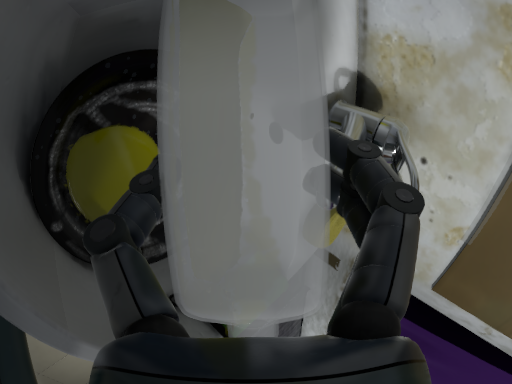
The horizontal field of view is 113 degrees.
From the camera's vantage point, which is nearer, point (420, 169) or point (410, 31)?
point (410, 31)

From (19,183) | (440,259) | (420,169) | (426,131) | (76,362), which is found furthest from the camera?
(76,362)

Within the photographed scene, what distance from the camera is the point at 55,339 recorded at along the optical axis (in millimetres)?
142

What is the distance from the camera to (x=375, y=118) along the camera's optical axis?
0.24 metres

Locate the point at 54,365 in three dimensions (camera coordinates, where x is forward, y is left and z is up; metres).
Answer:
(0.974, 1.203, -1.036)

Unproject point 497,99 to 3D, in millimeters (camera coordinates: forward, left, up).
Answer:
(167, -240, 92)

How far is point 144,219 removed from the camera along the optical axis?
87 millimetres

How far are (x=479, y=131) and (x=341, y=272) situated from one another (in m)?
0.42

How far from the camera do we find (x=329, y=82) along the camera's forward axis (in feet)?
0.81

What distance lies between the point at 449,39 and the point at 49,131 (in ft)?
1.21

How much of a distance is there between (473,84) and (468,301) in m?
0.33

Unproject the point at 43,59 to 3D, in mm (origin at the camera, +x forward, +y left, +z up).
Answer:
(145, 177, 110)

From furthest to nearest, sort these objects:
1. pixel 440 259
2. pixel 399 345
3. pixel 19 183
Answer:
pixel 440 259 → pixel 19 183 → pixel 399 345

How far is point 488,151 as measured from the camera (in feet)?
0.66

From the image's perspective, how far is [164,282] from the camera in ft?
1.11

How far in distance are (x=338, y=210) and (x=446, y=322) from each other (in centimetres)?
59.7

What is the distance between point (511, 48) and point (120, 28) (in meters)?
0.37

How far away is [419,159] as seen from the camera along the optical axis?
279mm

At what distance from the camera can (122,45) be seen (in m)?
0.21

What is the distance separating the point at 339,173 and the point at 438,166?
0.24 metres

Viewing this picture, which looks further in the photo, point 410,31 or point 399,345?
point 410,31

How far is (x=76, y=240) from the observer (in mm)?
209

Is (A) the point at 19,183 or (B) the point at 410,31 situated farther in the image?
(B) the point at 410,31
